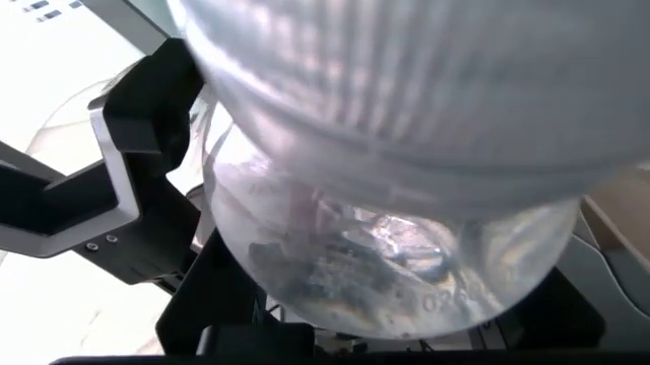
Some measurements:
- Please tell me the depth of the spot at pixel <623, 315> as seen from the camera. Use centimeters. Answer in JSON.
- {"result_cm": 93}
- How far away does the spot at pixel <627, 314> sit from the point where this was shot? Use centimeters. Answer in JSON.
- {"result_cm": 93}
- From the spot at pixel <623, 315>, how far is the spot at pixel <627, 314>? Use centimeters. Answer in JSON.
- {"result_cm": 1}
